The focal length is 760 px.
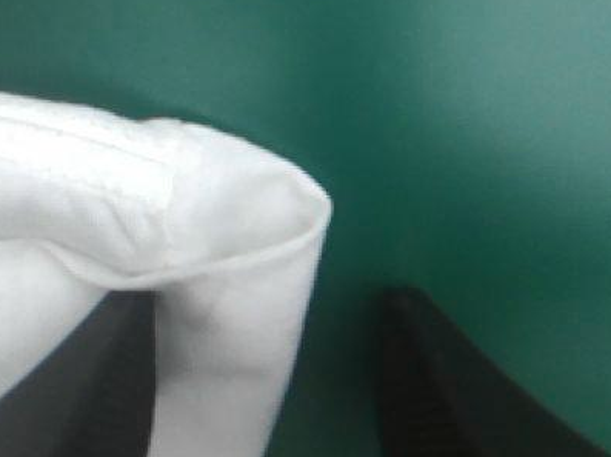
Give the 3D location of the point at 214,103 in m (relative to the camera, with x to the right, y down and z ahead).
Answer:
(-0.014, -0.019, 0.113)

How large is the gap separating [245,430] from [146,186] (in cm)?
4.4

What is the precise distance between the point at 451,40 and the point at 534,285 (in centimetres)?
4.0

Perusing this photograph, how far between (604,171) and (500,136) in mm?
16

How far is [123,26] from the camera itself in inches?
4.30

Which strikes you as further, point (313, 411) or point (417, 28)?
point (313, 411)

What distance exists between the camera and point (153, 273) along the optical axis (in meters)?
0.115

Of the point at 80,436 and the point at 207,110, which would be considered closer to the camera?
the point at 80,436

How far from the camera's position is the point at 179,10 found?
10.8cm

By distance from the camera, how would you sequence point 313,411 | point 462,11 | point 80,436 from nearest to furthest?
point 80,436, point 462,11, point 313,411

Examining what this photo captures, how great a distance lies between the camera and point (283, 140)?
0.114 meters

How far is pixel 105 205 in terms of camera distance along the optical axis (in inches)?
4.37

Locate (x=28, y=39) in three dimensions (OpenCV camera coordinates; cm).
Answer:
(-4.2, -2.8, 11.0)

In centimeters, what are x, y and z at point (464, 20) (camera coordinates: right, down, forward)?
(2.2, -2.9, 10.7)

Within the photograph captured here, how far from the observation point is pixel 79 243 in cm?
11.5

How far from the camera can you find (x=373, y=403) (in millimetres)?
130

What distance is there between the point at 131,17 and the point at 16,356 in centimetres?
5.6

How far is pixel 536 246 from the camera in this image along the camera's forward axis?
0.389 feet

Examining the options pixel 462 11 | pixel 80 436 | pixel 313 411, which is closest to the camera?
pixel 80 436

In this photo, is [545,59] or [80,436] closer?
[80,436]

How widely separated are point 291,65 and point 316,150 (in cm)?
1.3

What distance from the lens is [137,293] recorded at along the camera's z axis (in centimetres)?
11.5
